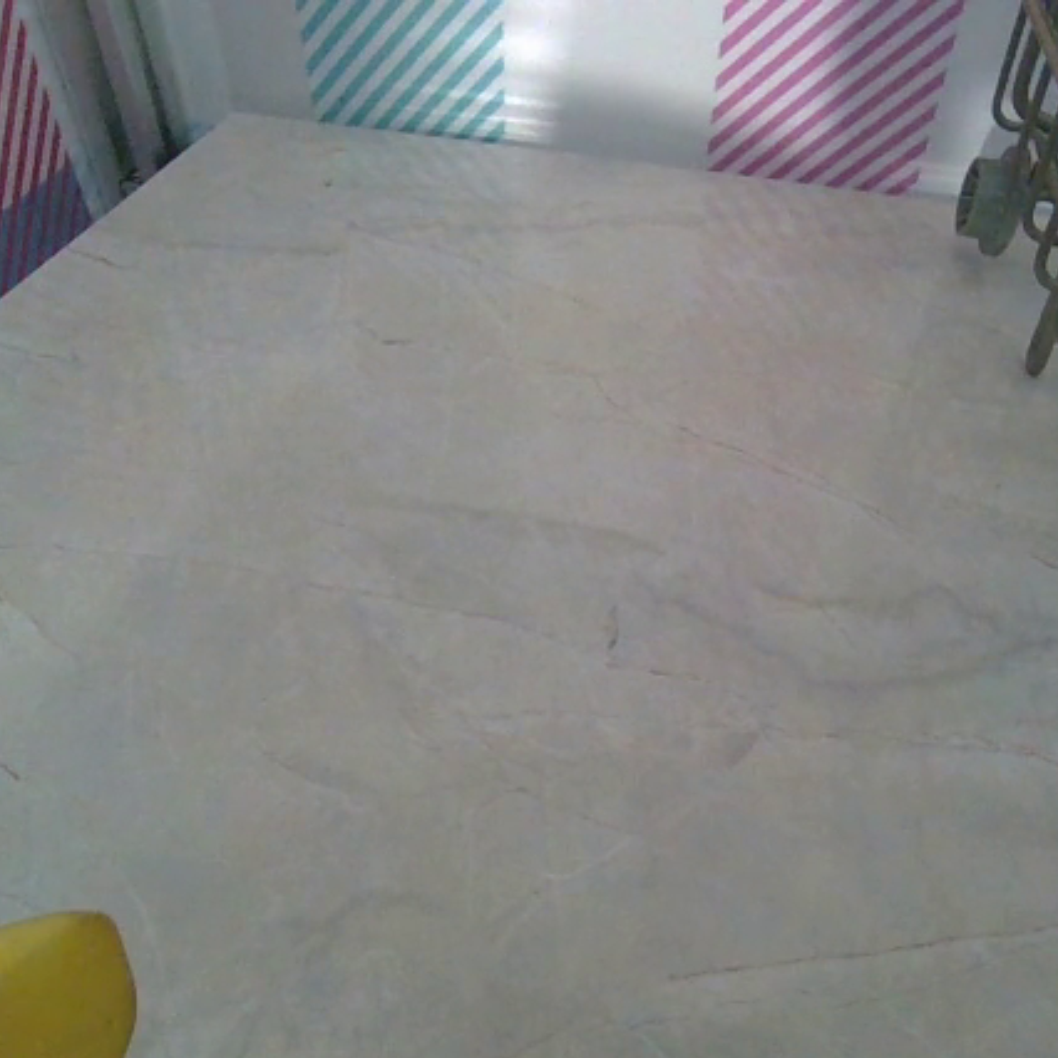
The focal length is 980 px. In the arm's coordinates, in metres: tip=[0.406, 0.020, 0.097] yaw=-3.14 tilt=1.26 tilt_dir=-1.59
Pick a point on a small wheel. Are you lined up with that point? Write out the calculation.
Small wheel: pixel (984, 202)
Where the gripper would land if lowered straight down: below the picture
Gap right in the picture ≈ 0.134 m
Gap up in the picture ≈ 0.301 m
Picture right, in the arm's axes = (cos(yaw), sin(yaw)) = (cos(-3.14), sin(-3.14)) = (-1.000, -0.002)
Picture up, in the arm's axes = (-sin(yaw), cos(yaw)) = (0.002, -1.000)
Move = gap right × picture right + gap up × picture up = 0.134 × (-1.000, -0.002) + 0.301 × (0.002, -1.000) = (-0.133, -0.301) m
Target = tip + move = (0.406, 0.020) + (-0.133, -0.301) = (0.273, -0.281) m
Distance to move = √((-0.133)² + (-0.301)²) = 0.329 m
Lined up (within 0.02 m)? 0.329 ≥ 0.02, so no
